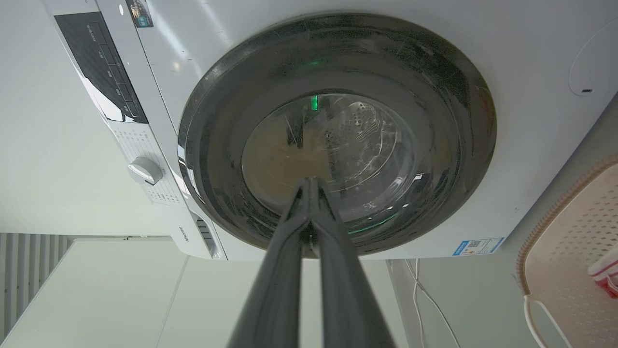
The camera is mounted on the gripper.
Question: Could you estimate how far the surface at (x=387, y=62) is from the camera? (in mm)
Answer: 283mm

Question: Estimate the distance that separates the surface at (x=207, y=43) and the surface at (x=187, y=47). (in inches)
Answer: 1.2in

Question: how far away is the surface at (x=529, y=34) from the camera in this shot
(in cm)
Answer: 30.1cm

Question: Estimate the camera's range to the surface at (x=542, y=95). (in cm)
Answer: 35.6cm

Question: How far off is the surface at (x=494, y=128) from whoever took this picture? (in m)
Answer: 0.354m

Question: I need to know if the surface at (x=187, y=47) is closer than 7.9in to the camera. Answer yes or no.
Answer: No

